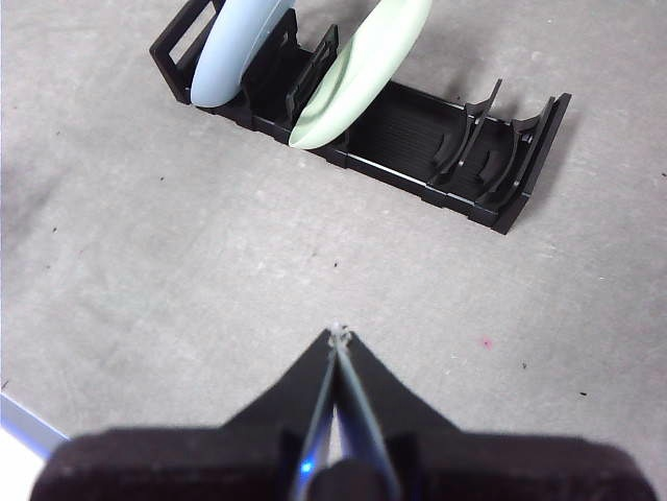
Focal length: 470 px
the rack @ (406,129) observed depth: 51.2 cm.
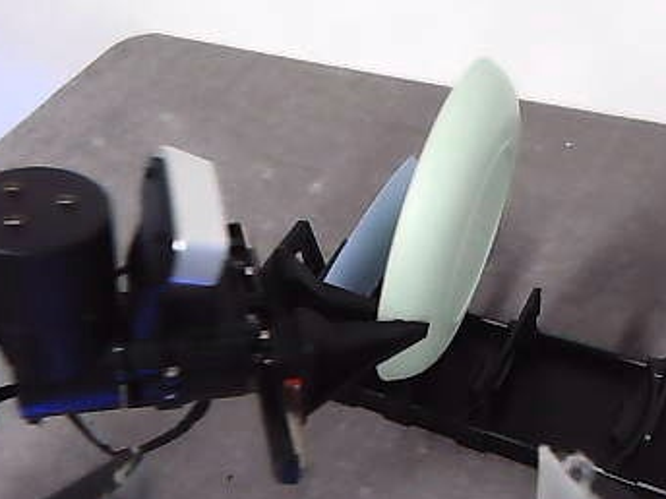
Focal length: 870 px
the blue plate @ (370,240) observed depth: 62.0 cm.
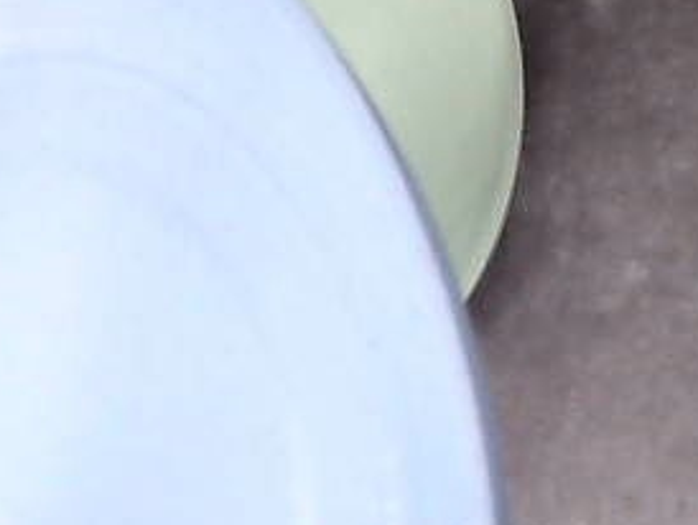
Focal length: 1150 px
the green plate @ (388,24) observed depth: 38.7 cm.
